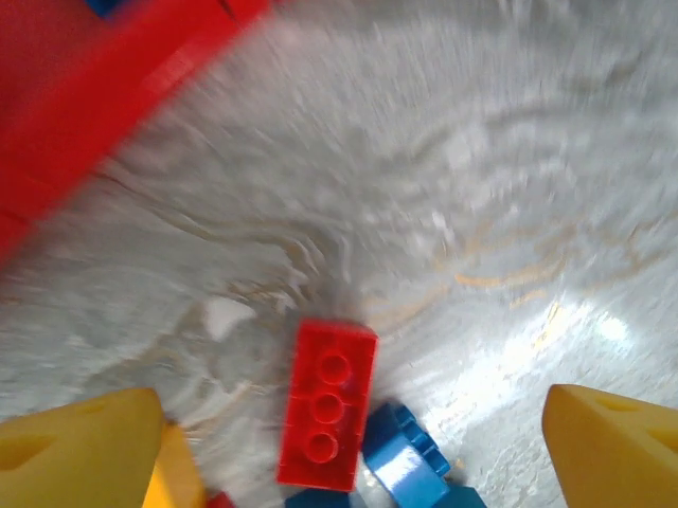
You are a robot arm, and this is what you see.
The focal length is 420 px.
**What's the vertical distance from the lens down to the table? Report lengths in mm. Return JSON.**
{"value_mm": 187}

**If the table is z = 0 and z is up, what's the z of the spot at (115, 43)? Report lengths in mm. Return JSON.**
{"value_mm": 47}

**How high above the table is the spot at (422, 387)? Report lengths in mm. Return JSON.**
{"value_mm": 0}

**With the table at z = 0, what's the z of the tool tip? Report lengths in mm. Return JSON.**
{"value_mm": 94}

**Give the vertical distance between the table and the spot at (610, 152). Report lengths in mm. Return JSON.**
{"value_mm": 0}

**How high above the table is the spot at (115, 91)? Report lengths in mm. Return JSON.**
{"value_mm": 39}

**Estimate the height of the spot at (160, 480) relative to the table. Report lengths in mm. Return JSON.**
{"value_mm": 32}

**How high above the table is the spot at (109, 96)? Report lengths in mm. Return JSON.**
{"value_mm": 39}

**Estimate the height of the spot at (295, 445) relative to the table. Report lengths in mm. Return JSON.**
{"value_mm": 24}

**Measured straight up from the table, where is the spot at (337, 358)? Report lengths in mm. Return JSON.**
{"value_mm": 23}

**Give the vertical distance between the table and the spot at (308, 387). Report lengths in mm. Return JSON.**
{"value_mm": 23}

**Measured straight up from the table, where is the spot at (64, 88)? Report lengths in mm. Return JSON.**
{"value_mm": 47}

